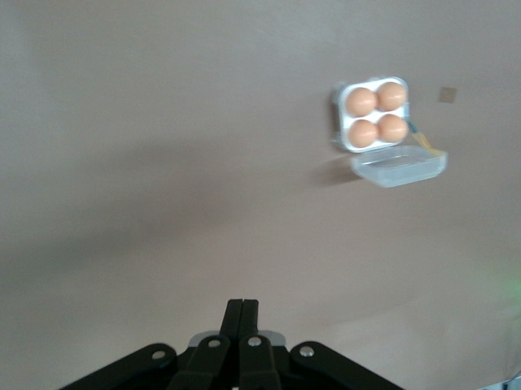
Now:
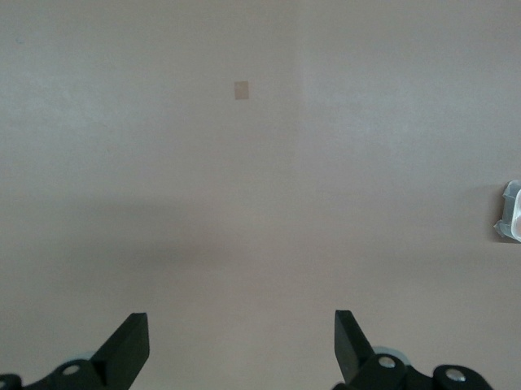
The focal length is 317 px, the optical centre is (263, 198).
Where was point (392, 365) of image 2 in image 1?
on the gripper
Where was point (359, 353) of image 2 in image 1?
on the gripper
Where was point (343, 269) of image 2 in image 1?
[179, 232]
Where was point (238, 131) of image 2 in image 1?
out of view
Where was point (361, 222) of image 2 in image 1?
[178, 177]
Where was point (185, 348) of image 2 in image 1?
[39, 361]
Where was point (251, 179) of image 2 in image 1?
[21, 163]
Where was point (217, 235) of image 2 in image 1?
[13, 238]
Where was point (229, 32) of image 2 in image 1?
out of view
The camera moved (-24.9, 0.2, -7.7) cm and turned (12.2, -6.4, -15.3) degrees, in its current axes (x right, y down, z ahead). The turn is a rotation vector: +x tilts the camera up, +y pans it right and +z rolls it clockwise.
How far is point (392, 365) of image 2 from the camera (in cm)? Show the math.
Match in image 1: it moves with the camera, so can't triangulate
Depth by eye: about 10.2 cm
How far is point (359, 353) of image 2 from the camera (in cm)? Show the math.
Match in image 1: it moves with the camera, so can't triangulate
Depth by eye: about 11.5 cm
